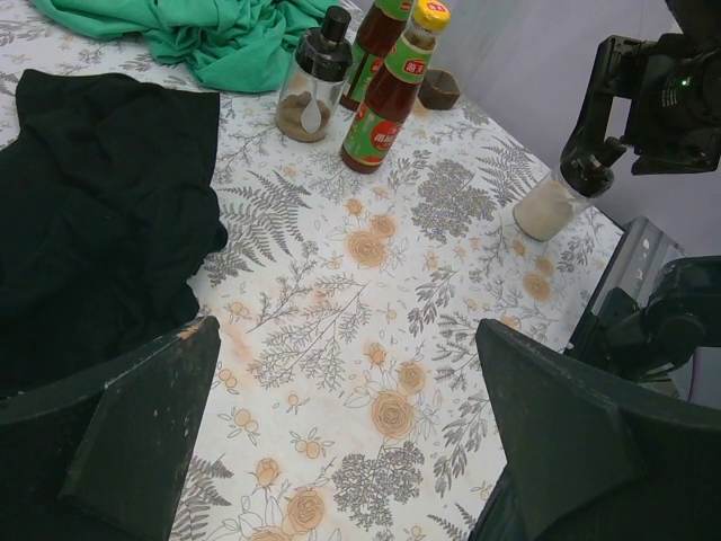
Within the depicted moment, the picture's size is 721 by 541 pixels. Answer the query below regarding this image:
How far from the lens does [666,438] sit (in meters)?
0.060

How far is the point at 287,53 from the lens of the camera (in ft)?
1.875

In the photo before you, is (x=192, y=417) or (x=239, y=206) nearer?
(x=192, y=417)

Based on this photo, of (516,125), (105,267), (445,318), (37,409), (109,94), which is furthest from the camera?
(516,125)

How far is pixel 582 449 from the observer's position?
0.082 metres

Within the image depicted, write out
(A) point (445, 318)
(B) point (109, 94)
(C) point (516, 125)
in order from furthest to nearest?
(C) point (516, 125) > (A) point (445, 318) > (B) point (109, 94)

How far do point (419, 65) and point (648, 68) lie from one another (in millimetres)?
196

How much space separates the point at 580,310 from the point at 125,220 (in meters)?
0.500

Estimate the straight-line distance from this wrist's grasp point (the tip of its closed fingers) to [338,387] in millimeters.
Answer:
243

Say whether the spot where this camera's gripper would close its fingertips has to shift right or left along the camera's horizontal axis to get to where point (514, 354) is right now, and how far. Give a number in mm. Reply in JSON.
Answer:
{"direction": "right", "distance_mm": 45}

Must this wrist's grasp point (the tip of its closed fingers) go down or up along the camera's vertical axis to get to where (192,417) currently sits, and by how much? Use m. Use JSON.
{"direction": "down", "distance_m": 0.023}

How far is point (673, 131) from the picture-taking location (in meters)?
0.383

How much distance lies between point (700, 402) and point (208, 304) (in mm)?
587

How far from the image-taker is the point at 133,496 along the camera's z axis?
9.4cm

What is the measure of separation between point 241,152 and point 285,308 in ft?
0.618

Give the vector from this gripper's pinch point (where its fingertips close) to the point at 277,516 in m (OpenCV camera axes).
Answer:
(-0.052, 0.155, 0.164)

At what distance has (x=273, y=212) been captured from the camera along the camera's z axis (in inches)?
17.72

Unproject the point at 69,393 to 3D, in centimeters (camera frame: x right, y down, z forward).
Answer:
(-5.3, 2.3, 8.3)

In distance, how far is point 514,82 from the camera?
2.261ft

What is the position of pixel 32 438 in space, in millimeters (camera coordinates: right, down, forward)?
(-47, 24, 65)

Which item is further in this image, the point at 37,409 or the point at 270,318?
the point at 270,318

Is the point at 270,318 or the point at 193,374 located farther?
the point at 270,318

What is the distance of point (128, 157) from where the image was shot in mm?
351

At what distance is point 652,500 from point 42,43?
1.994ft

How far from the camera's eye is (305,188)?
48.2 cm

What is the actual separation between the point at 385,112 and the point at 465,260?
0.188m

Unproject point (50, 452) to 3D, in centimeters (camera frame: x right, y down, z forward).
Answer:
(-4.7, 2.8, 6.8)
